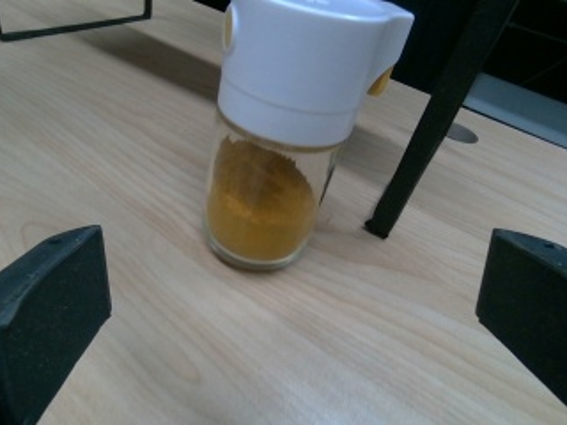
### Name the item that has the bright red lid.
The jar, but its lid is white.

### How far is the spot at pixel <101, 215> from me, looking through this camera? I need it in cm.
About 24.6 centimeters from the camera.

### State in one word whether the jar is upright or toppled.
Upright

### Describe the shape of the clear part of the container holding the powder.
It is roughly cylindrical with a rounded base.

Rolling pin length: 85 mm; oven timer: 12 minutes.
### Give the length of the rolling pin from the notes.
85 mm

